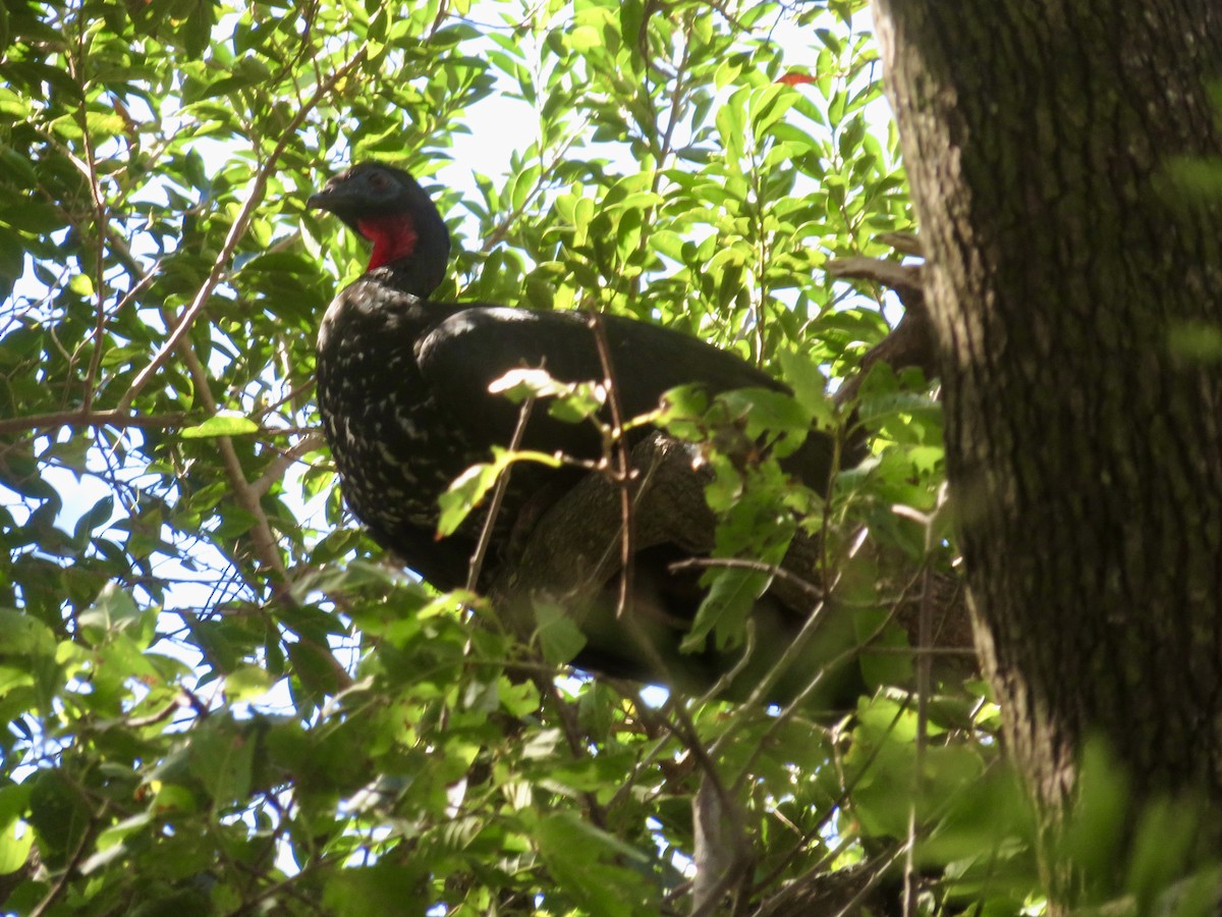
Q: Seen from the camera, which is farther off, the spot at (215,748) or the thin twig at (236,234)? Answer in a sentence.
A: When the spot at (215,748) and the thin twig at (236,234) are compared by camera distance, the farther is the thin twig at (236,234).
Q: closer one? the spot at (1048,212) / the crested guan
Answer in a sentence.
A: When the spot at (1048,212) and the crested guan are compared by distance to the camera, the closer is the spot at (1048,212).
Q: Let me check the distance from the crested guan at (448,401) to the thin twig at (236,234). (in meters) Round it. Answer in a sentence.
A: The 3D distance between the crested guan at (448,401) and the thin twig at (236,234) comes to 0.3 m.
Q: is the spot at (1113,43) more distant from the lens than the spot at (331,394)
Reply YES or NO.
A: NO.
